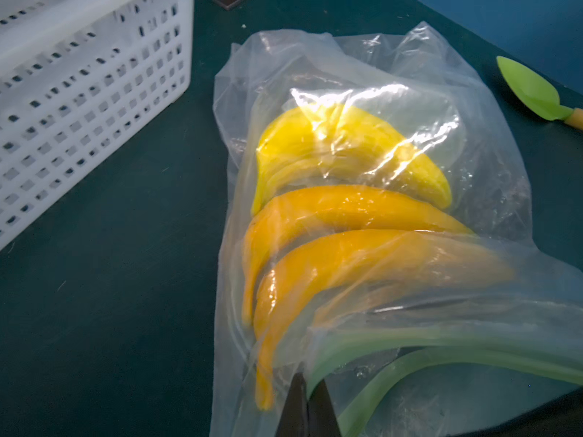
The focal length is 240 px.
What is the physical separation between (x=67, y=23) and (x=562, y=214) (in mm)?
403

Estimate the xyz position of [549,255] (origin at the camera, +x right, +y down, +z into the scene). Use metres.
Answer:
(0.238, 0.032, 0.208)

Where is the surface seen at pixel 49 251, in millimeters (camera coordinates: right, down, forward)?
(-167, 21, 181)

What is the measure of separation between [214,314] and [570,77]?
543mm

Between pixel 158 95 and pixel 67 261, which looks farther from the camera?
pixel 158 95

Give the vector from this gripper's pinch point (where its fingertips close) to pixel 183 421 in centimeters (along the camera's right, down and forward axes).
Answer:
(-7.2, 6.1, 5.6)

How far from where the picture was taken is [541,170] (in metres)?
0.25

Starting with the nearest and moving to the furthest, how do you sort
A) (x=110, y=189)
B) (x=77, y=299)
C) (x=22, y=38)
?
(x=22, y=38), (x=77, y=299), (x=110, y=189)

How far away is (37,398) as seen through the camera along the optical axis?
0.15 metres

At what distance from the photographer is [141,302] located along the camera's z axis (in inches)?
6.82

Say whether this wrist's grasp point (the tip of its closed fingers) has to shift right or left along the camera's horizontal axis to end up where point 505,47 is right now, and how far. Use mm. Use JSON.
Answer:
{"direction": "right", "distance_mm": 307}

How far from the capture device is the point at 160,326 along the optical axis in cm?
16.8

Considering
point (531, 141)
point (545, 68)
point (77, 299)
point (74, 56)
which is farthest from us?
point (545, 68)

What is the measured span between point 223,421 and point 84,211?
171 mm

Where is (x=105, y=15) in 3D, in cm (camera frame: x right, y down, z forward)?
(-9.9, -10.3, 14.4)

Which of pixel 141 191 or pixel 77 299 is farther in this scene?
pixel 141 191

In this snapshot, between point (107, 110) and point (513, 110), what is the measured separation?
41.3 cm

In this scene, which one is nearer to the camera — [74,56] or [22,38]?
[22,38]

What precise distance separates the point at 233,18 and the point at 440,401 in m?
0.40

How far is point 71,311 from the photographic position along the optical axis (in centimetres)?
16.7

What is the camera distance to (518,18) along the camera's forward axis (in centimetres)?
32.8

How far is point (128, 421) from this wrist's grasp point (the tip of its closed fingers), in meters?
0.13

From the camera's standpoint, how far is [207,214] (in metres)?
0.20

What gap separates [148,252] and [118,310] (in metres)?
0.04

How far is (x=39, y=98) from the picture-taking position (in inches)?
5.55

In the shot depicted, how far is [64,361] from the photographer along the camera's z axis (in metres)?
0.16

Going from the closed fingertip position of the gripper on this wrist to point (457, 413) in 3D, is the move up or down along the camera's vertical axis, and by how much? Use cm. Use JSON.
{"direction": "down", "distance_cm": 7.4}
